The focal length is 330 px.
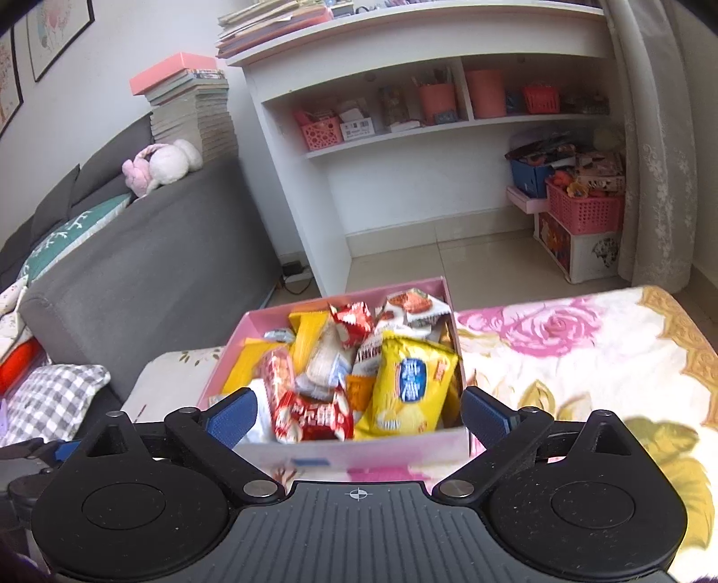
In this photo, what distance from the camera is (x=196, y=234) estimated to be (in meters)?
0.736

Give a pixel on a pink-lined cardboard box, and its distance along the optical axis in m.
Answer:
(359, 453), 0.227 m

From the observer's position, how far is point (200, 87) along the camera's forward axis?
2.280ft

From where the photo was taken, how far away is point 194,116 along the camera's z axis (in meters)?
0.719

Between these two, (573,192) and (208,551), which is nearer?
(208,551)

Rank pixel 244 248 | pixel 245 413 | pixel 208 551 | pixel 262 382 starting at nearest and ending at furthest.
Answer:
pixel 208 551, pixel 245 413, pixel 262 382, pixel 244 248

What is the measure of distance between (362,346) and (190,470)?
0.233m

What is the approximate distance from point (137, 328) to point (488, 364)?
1.950 feet

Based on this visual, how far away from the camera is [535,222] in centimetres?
104.2

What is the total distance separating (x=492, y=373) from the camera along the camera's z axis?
0.289 metres

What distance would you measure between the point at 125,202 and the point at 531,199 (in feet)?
3.766

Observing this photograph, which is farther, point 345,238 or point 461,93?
point 345,238

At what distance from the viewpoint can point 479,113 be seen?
76.1cm

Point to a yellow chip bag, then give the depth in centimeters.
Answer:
(408,385), 23.1 centimeters

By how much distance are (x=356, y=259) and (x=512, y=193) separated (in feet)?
2.014

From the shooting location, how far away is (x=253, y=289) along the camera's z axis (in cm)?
98.9

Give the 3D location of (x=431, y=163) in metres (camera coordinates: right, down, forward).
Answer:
(0.239, -0.489, 1.029)

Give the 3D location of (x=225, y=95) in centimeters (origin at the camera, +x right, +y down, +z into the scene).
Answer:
(-43.0, -68.7, 85.1)

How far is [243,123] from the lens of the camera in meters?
0.936
